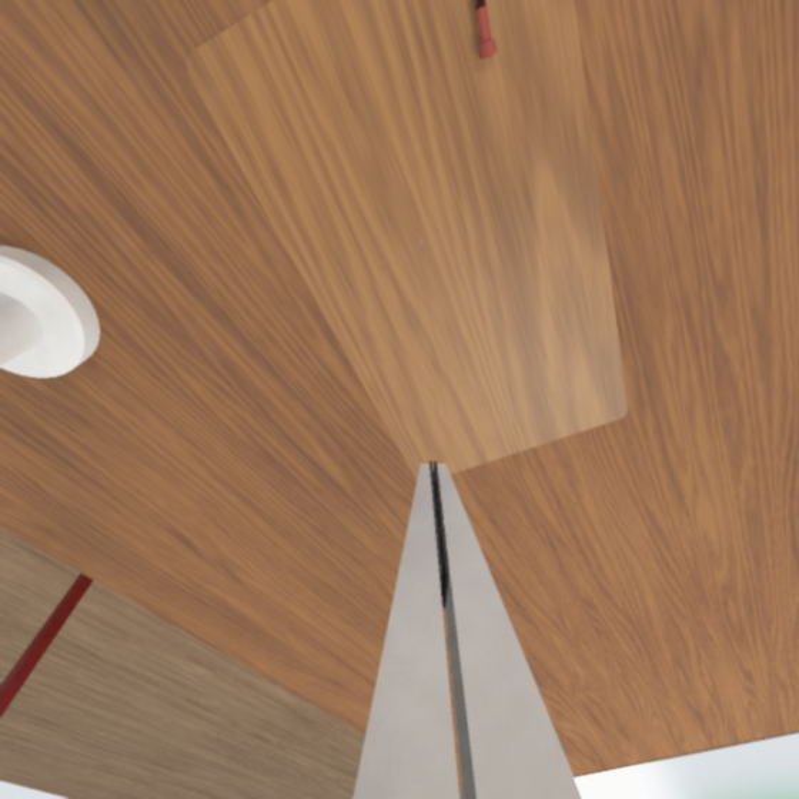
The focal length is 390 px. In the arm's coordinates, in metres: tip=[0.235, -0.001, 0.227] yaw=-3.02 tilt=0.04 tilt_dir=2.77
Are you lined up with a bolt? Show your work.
Bolt: at (484, 30)
Spot straight below the gripper: (405, 290)
Gap right in the image ~ 0.039 m
Gap up in the image ~ 0.137 m
Image right, in the arm's axes = (cos(yaw), sin(yaw)) = (cos(-3.02), sin(-3.02)) = (-0.993, -0.121)
Image up, in the arm's axes = (-sin(yaw), cos(yaw)) = (0.121, -0.993)
Move = gap right * image right + gap up * image up = 0.039 * (-0.993, -0.121) + 0.137 * (0.121, -0.993) = (-0.022, -0.141) m
New position = tip + move = (0.235, -0.001) + (-0.022, -0.141) = (0.213, -0.142) m
Distance to move = sqrt((-0.022)**2 + (-0.141)**2) = 0.143 m
Lined up (within 0.02 m)? 0.143 >= 0.02, so no
